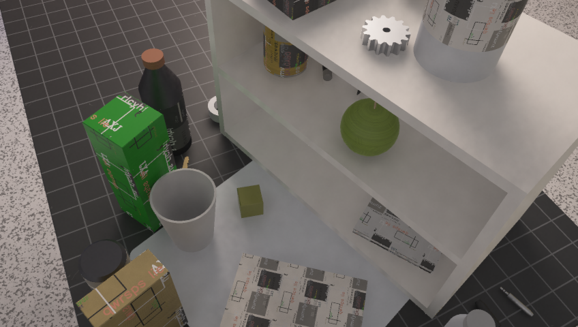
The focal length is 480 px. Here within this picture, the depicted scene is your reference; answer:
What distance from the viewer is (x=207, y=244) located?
698mm

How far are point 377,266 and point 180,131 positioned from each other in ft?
1.207

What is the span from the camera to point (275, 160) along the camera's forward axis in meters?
0.787

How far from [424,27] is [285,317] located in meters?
0.392

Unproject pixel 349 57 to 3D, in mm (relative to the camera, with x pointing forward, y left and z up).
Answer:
(510, -64, 113)

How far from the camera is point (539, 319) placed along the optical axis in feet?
2.137

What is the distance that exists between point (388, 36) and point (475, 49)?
0.093 metres

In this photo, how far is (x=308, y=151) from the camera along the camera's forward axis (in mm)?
801

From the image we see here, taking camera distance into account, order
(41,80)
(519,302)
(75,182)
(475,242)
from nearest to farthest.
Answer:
(475,242) → (519,302) → (75,182) → (41,80)

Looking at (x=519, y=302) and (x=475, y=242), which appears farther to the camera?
(x=519, y=302)

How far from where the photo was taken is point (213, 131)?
2.748 feet

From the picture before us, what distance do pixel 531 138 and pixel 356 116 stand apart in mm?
193

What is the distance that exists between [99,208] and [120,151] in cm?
20.9

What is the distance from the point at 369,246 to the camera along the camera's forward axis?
0.696 meters

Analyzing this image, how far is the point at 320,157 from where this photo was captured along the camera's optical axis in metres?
0.793

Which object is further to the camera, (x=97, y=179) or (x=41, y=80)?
(x=41, y=80)

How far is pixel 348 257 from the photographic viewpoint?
0.698m

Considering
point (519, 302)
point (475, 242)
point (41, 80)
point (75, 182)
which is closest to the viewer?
point (475, 242)

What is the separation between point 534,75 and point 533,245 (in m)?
0.326

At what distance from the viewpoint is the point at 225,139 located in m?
0.828

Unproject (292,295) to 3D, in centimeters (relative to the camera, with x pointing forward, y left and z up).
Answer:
(64.4, -0.5, -17.7)

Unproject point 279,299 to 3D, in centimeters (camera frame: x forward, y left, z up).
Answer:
(64.0, 1.2, -18.1)
